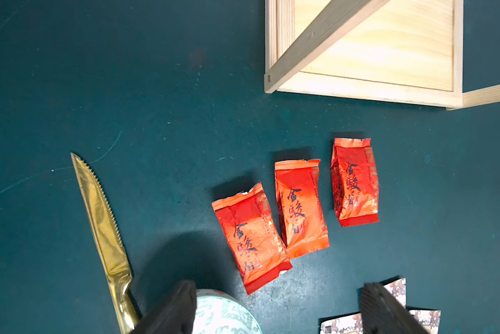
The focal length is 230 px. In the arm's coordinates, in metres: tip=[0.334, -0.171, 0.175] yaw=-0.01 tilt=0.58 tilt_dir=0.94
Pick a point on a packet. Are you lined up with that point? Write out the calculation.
Packet: pixel (242, 211)
Spot straight below the gripper: (227, 218)
Offset right in the picture ≈ 0.015 m
Offset up in the picture ≈ 0.006 m
Picture right, in the arm's axes = (cos(yaw), sin(yaw)) = (cos(-0.01), sin(-0.01)) = (1.000, -0.010)
Picture up, in the arm's axes = (-sin(yaw), cos(yaw)) = (0.010, 1.000)
Move = offset right × picture right + offset up × picture up = 0.015 × (1.000, -0.010) + 0.006 × (0.010, 1.000) = (0.015, 0.006) m
New position = tip + move = (0.334, -0.171) + (0.015, 0.006) = (0.349, -0.165) m
Length of the move = √(0.015² + 0.006²) = 0.016 m
Lined up (within 0.02 m)? 0.016 < 0.02, so yes
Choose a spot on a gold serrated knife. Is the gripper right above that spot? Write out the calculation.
Gold serrated knife: pixel (100, 213)
Spot straight below the gripper: (227, 218)
Offset right in the picture ≈ -0.111 m
Offset up in the picture ≈ 0.009 m
Picture right, in the arm's axes = (cos(yaw), sin(yaw)) = (cos(-0.01), sin(-0.01)) = (1.000, -0.010)
Picture up, in the arm's axes = (-sin(yaw), cos(yaw)) = (0.010, 1.000)
Move = offset right × picture right + offset up × picture up = -0.111 × (1.000, -0.010) + 0.009 × (0.010, 1.000) = (-0.111, 0.010) m
New position = tip + move = (0.334, -0.171) + (-0.111, 0.010) = (0.223, -0.161) m
Length of the move = √((-0.111)² + 0.010²) = 0.111 m
Lined up (within 0.02 m)? 0.111 ≥ 0.02, so no
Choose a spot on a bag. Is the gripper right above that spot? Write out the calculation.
Bag: pixel (355, 189)
Spot straight below the gripper: (227, 218)
Offset right in the picture ≈ 0.151 m
Offset up in the picture ≈ 0.023 m
Picture right, in the arm's axes = (cos(yaw), sin(yaw)) = (cos(-0.01), sin(-0.01)) = (1.000, -0.010)
Picture up, in the arm's axes = (-sin(yaw), cos(yaw)) = (0.010, 1.000)
Move = offset right × picture right + offset up × picture up = 0.151 × (1.000, -0.010) + 0.023 × (0.010, 1.000) = (0.151, 0.021) m
New position = tip + move = (0.334, -0.171) + (0.151, 0.021) = (0.485, -0.150) m
Length of the move = √(0.151² + 0.021²) = 0.152 m
Lined up (within 0.02 m)? 0.152 ≥ 0.02, so no
